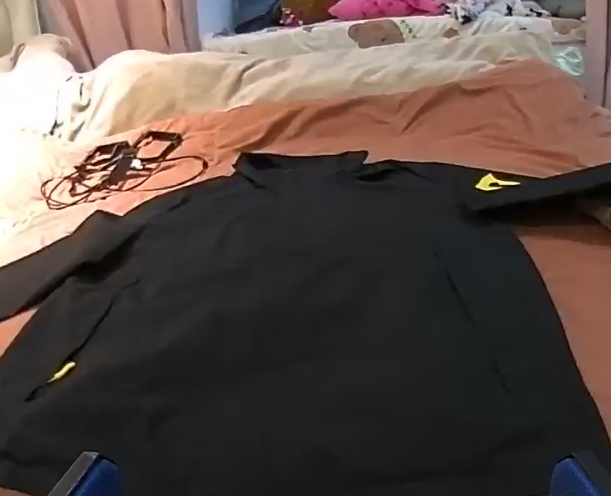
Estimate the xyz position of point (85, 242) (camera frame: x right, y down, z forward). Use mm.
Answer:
(-327, -15, 720)

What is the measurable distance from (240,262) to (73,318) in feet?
0.685

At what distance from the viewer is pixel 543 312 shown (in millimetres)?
420

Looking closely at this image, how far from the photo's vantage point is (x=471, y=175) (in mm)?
769

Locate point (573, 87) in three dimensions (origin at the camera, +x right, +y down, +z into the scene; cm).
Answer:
(57.7, -36.8, 98.8)

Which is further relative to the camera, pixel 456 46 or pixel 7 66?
pixel 7 66

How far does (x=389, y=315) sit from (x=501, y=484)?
20.6cm

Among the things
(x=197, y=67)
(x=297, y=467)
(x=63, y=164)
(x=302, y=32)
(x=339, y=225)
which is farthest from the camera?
(x=302, y=32)

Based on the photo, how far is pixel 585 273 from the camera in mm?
489

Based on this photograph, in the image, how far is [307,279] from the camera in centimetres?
53.7

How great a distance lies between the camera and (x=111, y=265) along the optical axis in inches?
26.10

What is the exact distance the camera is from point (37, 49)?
158.2 cm

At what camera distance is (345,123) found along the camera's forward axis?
1.060m

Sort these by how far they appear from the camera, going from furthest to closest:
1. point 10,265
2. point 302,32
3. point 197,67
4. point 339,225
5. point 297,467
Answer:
point 302,32 > point 197,67 > point 10,265 > point 339,225 > point 297,467

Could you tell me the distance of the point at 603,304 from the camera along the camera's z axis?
44.0cm

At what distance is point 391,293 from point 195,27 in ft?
5.398

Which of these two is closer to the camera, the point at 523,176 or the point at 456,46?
the point at 523,176

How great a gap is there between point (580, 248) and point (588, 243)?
0.016m

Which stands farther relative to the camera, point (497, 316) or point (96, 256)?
point (96, 256)

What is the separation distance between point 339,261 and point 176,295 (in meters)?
0.183

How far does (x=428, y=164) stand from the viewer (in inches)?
32.65

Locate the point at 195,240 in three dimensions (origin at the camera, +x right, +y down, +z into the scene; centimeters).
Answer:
(-14.9, -1.2, 69.1)

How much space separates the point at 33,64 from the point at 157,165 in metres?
0.881
